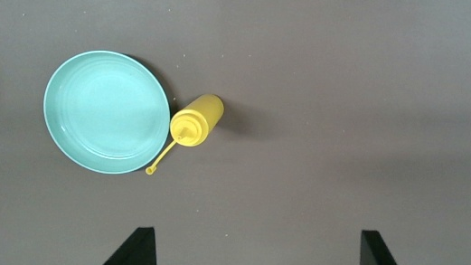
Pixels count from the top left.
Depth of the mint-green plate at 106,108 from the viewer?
~56.5 centimetres

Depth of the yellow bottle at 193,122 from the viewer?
~42.6 centimetres

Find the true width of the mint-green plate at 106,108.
~19.6 centimetres

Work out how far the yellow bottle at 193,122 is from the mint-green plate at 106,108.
~22.6 centimetres

